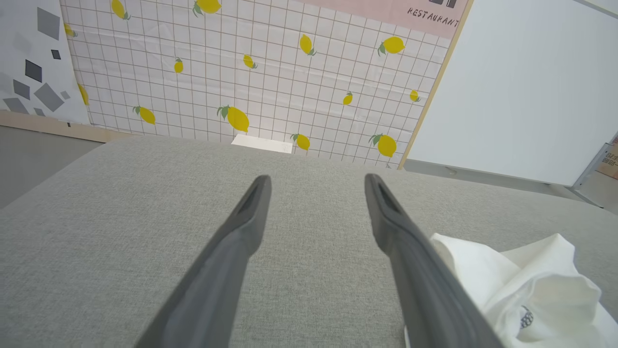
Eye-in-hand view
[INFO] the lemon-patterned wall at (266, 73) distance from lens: 81 cm
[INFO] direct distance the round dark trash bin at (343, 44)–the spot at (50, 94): no round dark trash bin in this image
